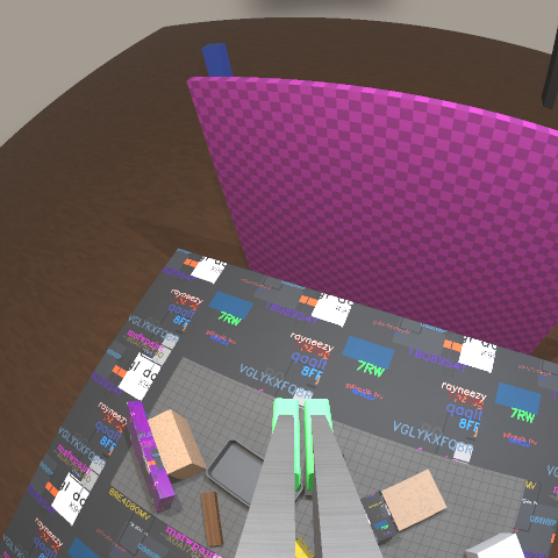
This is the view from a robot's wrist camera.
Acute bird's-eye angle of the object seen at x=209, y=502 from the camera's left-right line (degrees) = 81
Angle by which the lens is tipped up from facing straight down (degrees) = 37
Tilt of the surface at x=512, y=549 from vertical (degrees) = 90
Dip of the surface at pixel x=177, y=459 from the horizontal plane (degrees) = 0
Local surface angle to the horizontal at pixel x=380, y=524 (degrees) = 16
